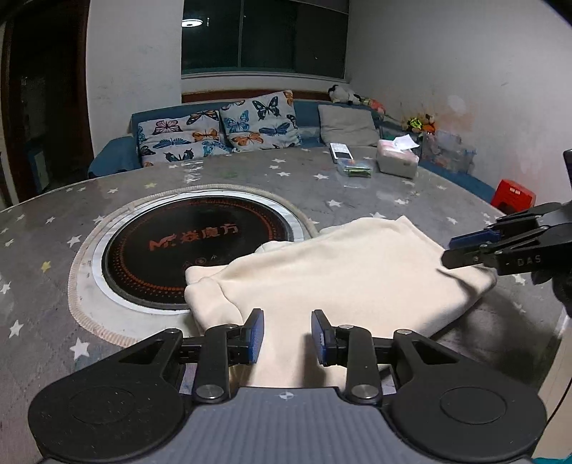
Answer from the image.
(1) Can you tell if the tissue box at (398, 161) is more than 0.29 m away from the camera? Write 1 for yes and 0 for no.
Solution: 1
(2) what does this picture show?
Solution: it shows a piece of cloth lying on a starry table indoors, with black robot grippers near it and a sofa behind.
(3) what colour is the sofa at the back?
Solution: blue
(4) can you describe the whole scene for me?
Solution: a piece of light fabric is spread on a dark grey table with a star pattern, next to a round black panel with red characters on it. black gripper parts are in the foreground and another black gripper reaches in from the right. behind the table there's a sofa with butterfly-print cushions, plus a tissue box and some other small items.
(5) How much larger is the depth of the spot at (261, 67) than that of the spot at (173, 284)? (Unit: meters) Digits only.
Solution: 2.19
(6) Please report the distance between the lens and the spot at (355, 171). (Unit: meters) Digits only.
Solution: 0.50
